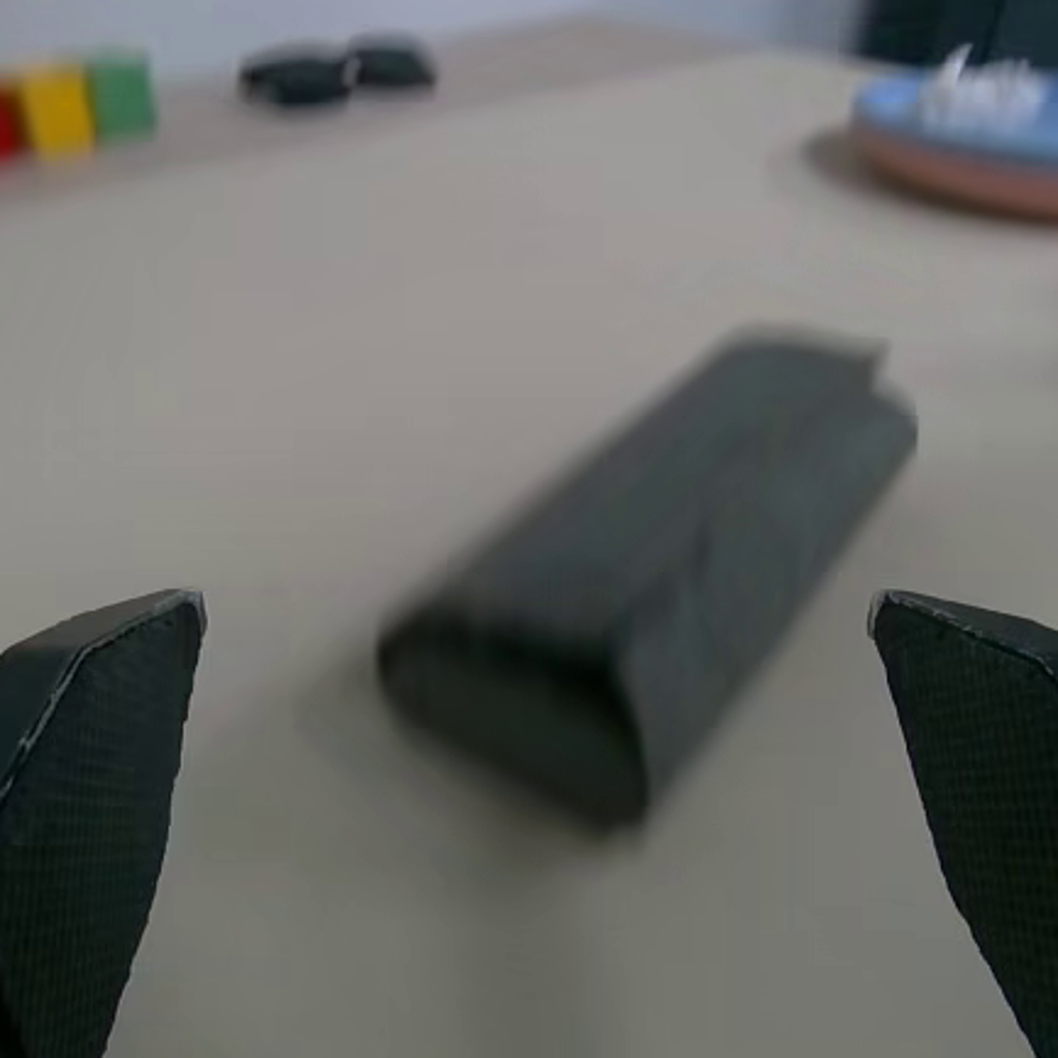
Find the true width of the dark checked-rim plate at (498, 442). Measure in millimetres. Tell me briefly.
This photo doesn't show any dark checked-rim plate.
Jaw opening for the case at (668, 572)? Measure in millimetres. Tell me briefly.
57mm wide.
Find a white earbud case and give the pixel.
This image doesn't seem to have a white earbud case in it.
